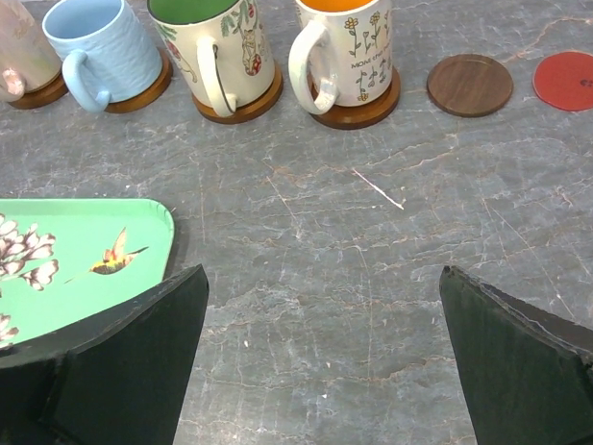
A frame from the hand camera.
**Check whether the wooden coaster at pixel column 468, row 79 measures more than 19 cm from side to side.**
nope

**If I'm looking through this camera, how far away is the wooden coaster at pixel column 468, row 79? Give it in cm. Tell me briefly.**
The camera is 45.0 cm from the wooden coaster at pixel column 468, row 79.

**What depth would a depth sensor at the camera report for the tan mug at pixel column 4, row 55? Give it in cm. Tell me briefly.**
48.0 cm from the camera.

